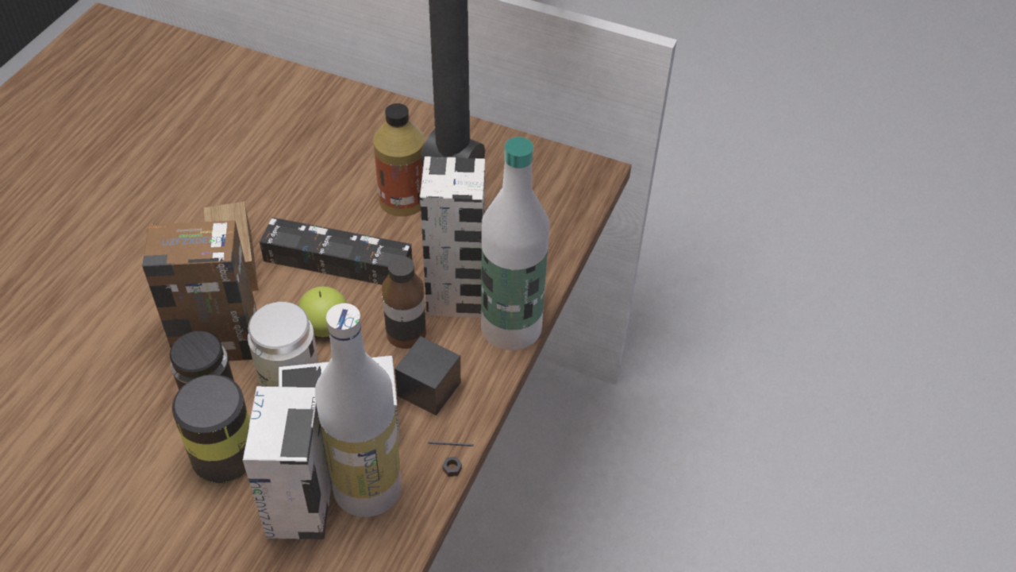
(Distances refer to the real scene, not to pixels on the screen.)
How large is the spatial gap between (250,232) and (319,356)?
0.723ft

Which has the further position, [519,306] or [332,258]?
[332,258]

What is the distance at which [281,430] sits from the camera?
1076 millimetres

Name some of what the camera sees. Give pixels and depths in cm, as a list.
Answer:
- box (452, 235): 126.4 cm

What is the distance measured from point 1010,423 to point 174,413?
162.4 centimetres

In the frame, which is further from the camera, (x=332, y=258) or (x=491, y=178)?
(x=491, y=178)

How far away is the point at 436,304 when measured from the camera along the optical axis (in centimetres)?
136.1

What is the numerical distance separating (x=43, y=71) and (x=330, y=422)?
92.7cm

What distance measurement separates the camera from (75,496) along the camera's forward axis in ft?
3.945

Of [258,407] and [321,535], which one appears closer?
[258,407]

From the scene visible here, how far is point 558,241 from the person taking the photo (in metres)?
1.466

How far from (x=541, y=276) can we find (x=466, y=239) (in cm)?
9.7

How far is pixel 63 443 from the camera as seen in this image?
1246 mm

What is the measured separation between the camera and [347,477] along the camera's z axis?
113.5 centimetres

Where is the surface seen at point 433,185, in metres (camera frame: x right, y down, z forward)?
(-0.083, -0.112, 1.230)

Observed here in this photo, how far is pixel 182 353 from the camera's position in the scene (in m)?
1.214

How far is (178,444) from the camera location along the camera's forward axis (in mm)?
1249

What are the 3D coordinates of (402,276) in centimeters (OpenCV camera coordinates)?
(-12.1, -1.0, 125.7)
